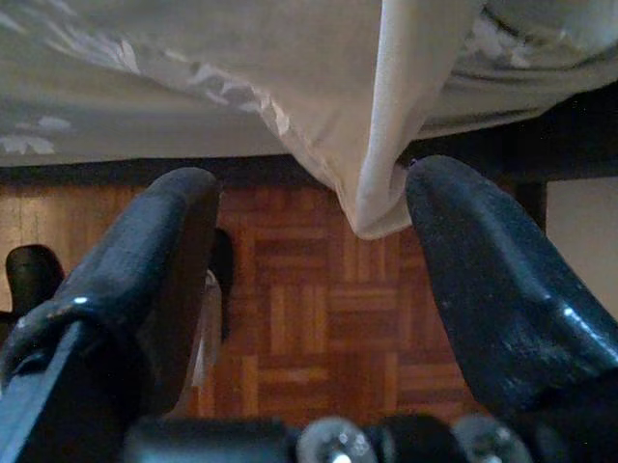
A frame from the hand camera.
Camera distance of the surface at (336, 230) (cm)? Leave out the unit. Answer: 68.7
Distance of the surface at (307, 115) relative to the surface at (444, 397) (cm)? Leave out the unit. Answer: 68.0
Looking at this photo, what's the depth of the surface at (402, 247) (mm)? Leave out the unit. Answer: 693
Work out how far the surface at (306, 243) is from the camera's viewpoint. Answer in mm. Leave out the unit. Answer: 686
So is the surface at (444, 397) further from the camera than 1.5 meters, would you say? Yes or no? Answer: No
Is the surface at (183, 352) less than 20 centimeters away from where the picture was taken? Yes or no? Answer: Yes
